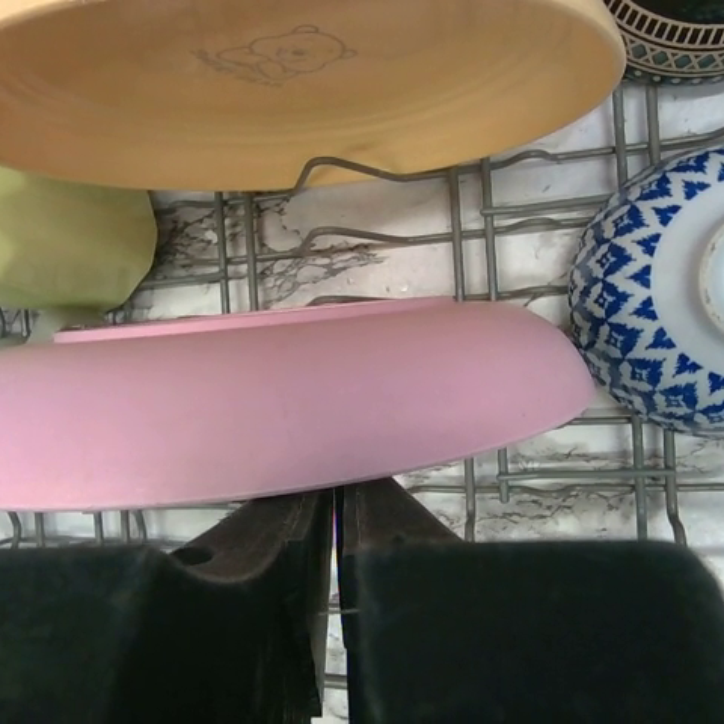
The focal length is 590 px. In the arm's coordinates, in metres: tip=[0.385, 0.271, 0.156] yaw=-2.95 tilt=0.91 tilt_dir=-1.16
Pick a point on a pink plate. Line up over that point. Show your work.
Pink plate: at (266, 403)
Where the gripper would land: (340, 443)
Gap right in the image ≈ 0.003 m
Gap up in the image ≈ 0.013 m
Image right, in the arm's axes = (cos(yaw), sin(yaw)) = (cos(-2.95), sin(-2.95)) = (-0.982, -0.190)
Image up, in the arm's axes = (-sin(yaw), cos(yaw)) = (0.190, -0.982)
Move = gap right * image right + gap up * image up = 0.003 * (-0.982, -0.190) + 0.013 * (0.190, -0.982) = (0.000, -0.013) m
New position = tip + move = (0.385, 0.271) + (0.000, -0.013) = (0.385, 0.258) m
Length of the move = sqrt(0.000^2 + (-0.013)^2) = 0.013 m
Lined up before the move (within 0.02 m)? 0.013 < 0.02, so yes
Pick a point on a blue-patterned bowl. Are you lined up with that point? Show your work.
Blue-patterned bowl: at (706, 278)
Where the gripper would land: (340, 443)
Gap right in the image ≈ 0.101 m
Gap up in the image ≈ 0.046 m
Image right, in the arm's axes = (cos(yaw), sin(yaw)) = (cos(-2.95), sin(-2.95)) = (-0.982, -0.190)
Image up, in the arm's axes = (-sin(yaw), cos(yaw)) = (0.190, -0.982)
Move = gap right * image right + gap up * image up = 0.101 * (-0.982, -0.190) + 0.046 * (0.190, -0.982) = (-0.090, -0.064) m
New position = tip + move = (0.385, 0.271) + (-0.090, -0.064) = (0.295, 0.207) m
Length of the move = sqrt((-0.090)^2 + (-0.064)^2) = 0.110 m
Lined up (within 0.02 m)? 0.110 >= 0.02, so no
